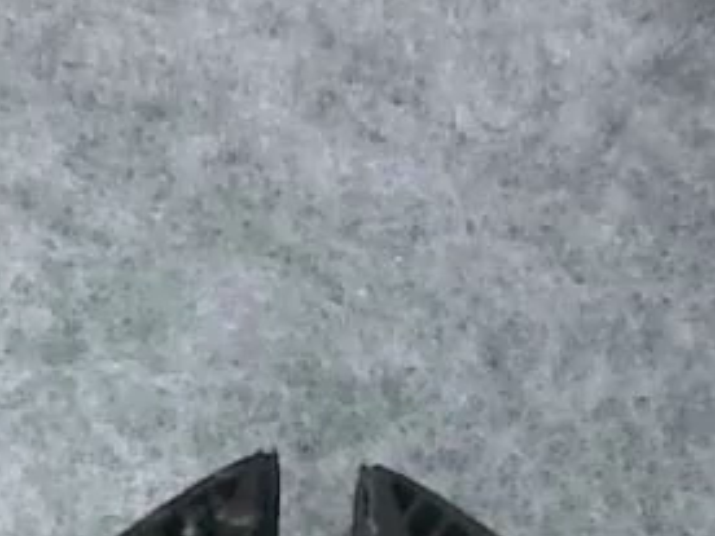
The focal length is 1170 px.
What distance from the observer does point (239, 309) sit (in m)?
0.17

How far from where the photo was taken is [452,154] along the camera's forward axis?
0.18 m

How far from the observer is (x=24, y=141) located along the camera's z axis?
0.17 meters

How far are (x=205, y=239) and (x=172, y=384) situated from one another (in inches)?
0.87

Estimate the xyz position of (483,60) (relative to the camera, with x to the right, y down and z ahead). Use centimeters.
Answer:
(2.0, -3.2, 18.3)

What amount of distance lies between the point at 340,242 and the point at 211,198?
0.80 inches

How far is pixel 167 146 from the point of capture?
177 millimetres

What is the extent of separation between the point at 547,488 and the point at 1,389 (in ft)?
0.27

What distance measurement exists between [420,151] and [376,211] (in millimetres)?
12

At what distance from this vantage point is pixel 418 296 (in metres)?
0.18

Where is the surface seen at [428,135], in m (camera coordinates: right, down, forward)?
(0.011, -0.020, 0.181)

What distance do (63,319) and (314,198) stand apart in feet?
0.14

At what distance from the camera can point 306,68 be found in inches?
7.10

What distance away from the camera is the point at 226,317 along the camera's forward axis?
0.17 meters

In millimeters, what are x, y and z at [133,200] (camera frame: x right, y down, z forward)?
(-33, -10, 175)

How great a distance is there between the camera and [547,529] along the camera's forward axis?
0.17 metres

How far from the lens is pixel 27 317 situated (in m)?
0.17
